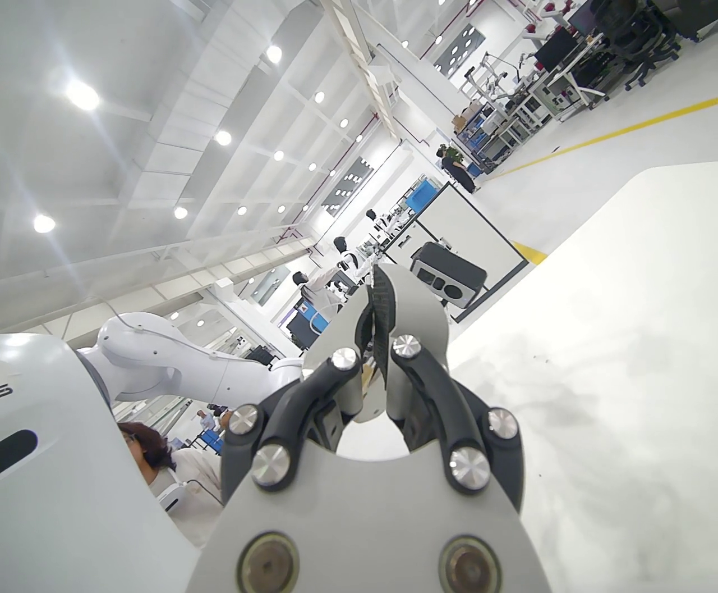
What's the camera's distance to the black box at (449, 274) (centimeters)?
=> 24.4 centimeters from the camera.
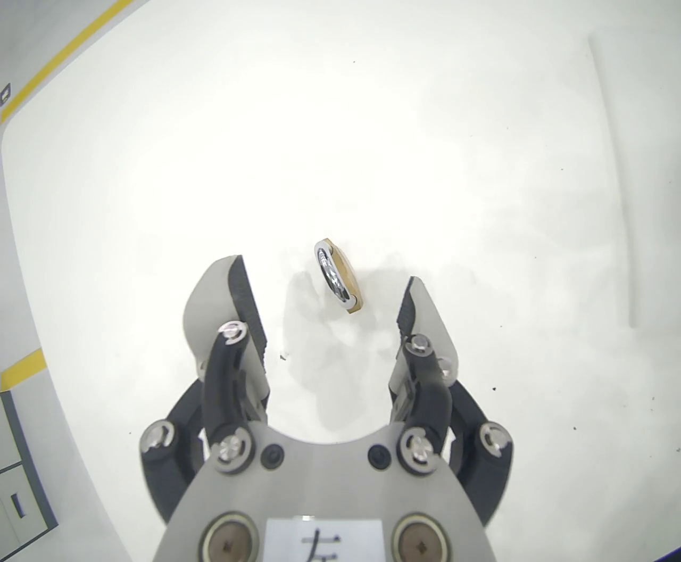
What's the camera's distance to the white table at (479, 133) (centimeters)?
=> 16.1 centimeters from the camera.
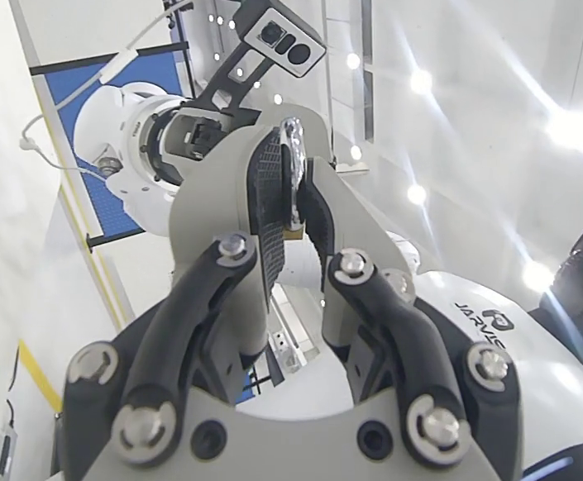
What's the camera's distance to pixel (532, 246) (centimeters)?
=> 399.4 centimeters from the camera.
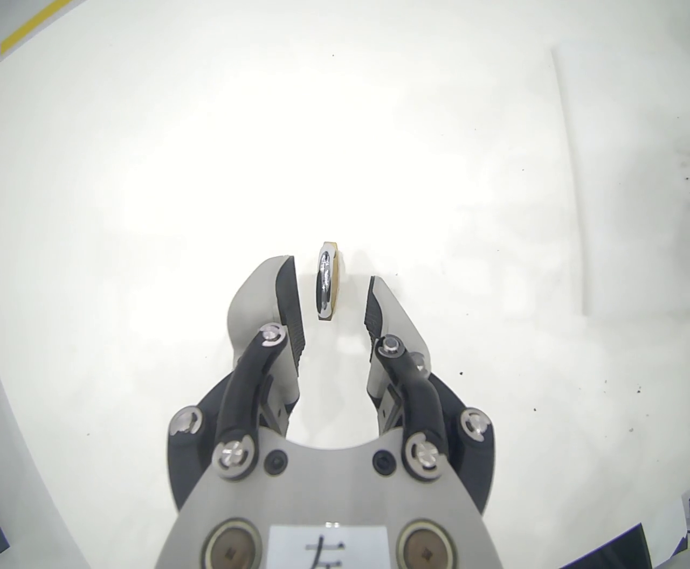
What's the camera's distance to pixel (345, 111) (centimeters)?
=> 18.0 centimeters from the camera.
